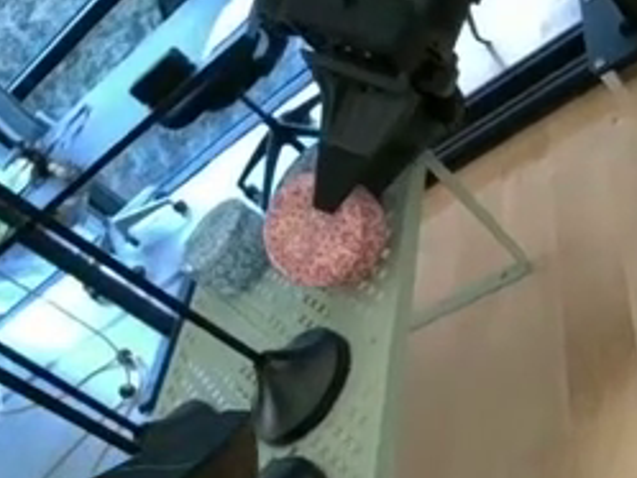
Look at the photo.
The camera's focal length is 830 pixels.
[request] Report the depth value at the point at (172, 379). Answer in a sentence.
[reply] The point at (172, 379) appears at a camera distance of 57 centimeters.
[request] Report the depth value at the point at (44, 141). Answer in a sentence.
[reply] The point at (44, 141) appears at a camera distance of 289 centimeters.
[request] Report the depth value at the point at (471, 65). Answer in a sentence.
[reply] The point at (471, 65) appears at a camera distance of 83 centimeters.
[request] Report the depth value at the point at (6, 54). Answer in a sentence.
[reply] The point at (6, 54) appears at a camera distance of 388 centimeters.
